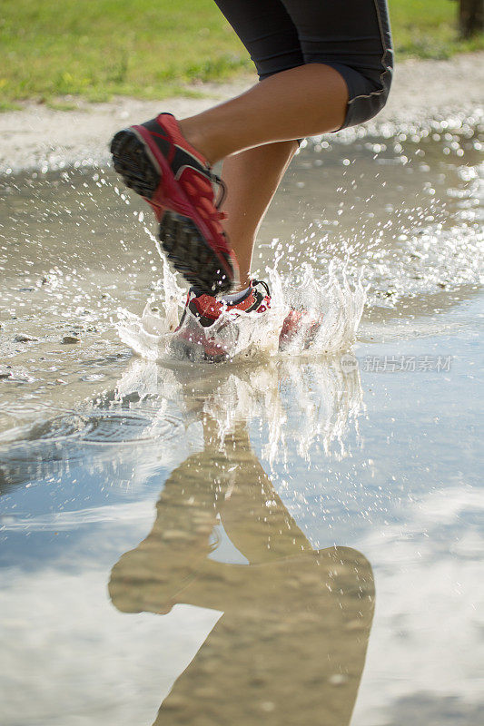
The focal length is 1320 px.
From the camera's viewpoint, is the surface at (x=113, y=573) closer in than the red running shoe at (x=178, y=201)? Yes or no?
yes
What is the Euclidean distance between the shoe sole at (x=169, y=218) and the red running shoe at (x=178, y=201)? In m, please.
0.027 m
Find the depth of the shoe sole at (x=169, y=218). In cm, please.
175.1 cm
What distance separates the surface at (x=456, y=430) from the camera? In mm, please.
1665 mm
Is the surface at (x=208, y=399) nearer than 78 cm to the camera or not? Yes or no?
no
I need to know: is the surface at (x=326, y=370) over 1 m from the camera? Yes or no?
yes
